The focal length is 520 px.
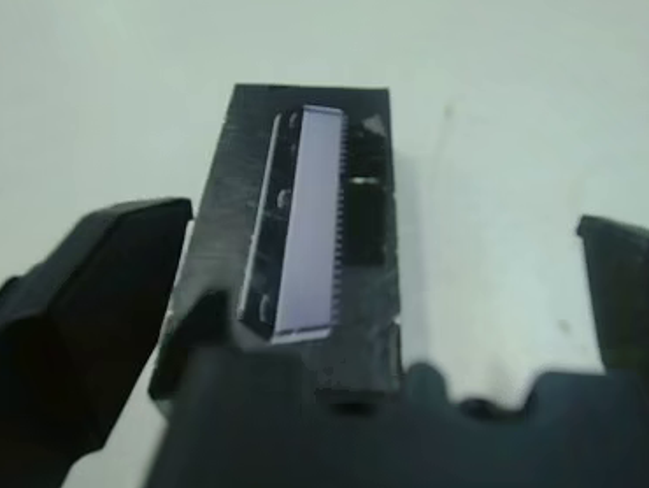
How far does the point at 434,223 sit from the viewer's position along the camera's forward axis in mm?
177

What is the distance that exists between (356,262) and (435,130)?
0.105 m

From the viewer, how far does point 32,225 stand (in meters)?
0.188

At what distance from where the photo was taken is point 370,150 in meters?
0.156

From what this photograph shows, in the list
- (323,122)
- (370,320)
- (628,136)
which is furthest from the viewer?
(628,136)

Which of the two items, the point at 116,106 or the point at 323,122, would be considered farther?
the point at 116,106

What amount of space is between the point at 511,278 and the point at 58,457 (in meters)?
0.128

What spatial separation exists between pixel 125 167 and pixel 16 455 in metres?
0.146

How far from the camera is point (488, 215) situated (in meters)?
0.178

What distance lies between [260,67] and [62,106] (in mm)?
84

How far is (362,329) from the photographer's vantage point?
11.2cm

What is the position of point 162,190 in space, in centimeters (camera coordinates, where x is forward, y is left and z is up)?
(19.4, 5.7, 1.9)

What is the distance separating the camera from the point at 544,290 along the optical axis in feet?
0.510

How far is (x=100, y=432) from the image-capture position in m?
0.087

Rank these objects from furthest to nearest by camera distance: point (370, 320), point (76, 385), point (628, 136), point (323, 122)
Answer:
point (628, 136) > point (323, 122) > point (370, 320) > point (76, 385)

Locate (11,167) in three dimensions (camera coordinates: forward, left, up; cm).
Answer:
(20.8, 11.5, 2.8)

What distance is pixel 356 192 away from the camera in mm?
144

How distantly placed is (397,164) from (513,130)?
5.3 cm

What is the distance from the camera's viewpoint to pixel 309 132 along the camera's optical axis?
163 millimetres

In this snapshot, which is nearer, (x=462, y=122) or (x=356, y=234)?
(x=356, y=234)

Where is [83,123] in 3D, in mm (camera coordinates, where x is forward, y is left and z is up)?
(223, 96, 48)

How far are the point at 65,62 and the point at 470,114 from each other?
185mm

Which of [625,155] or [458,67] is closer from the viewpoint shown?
[625,155]
